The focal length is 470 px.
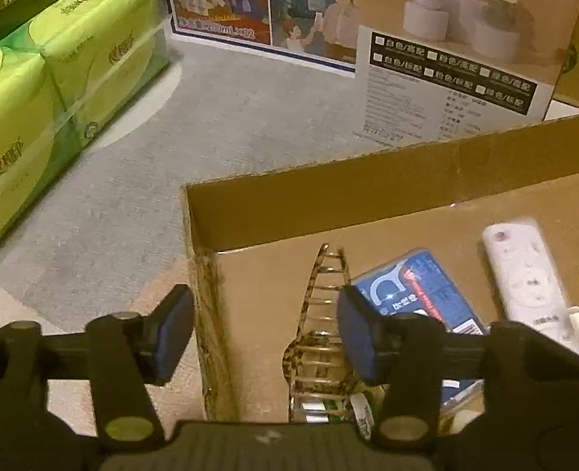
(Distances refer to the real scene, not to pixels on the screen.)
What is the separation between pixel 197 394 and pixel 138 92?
0.266 m

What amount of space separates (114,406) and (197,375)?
0.176 metres

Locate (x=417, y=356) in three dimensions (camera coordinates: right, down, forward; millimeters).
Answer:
(25, 24, 86)

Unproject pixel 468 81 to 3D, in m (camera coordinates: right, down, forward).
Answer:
(0.111, -0.092, 0.262)

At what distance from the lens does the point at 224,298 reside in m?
0.261

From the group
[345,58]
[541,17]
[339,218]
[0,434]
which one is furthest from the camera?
[345,58]

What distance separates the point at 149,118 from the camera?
360 millimetres

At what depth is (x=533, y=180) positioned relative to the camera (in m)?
0.301

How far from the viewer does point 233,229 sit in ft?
0.868

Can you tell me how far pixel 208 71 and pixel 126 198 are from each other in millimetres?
155

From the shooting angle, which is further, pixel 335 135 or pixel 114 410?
pixel 335 135

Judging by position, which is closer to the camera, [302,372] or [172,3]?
[302,372]

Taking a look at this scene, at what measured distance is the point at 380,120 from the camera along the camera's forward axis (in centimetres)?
32.1

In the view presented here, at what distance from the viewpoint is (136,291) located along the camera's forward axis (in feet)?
0.877

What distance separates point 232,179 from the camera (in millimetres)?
233

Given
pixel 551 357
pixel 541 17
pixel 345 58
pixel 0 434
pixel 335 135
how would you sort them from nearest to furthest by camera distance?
pixel 0 434 < pixel 551 357 < pixel 541 17 < pixel 335 135 < pixel 345 58

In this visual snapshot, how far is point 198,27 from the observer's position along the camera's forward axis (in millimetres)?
422

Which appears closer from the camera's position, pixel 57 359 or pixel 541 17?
pixel 57 359

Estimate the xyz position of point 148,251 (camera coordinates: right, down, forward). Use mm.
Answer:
(-88, 11, 284)

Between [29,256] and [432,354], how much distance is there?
0.280 meters

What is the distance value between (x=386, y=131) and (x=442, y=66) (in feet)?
0.239

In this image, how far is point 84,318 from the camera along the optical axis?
10.08 inches

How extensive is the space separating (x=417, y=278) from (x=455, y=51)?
5.36 inches
